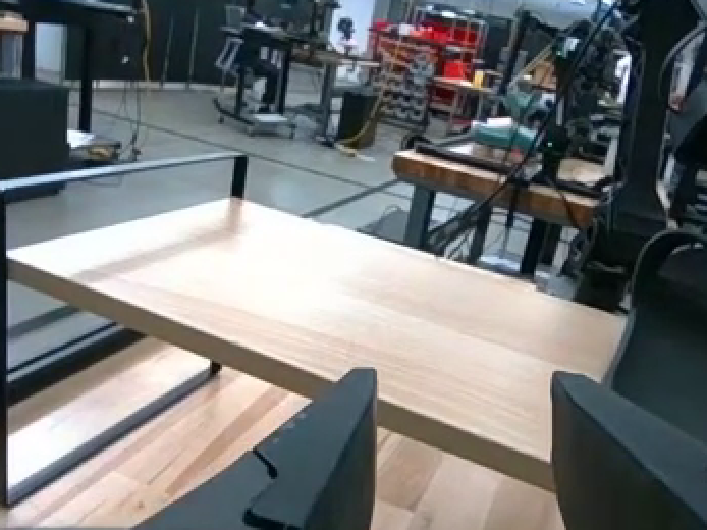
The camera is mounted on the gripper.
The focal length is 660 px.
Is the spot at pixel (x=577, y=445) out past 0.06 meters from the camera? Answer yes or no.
Yes
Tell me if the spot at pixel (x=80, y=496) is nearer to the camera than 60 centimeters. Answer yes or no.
Yes
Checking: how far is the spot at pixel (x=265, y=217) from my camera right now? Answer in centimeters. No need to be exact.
48 centimeters
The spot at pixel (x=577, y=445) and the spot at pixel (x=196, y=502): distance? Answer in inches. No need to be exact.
2 inches
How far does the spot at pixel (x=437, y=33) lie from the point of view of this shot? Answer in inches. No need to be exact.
193 inches
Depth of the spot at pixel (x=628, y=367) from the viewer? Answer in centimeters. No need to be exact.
27 centimeters
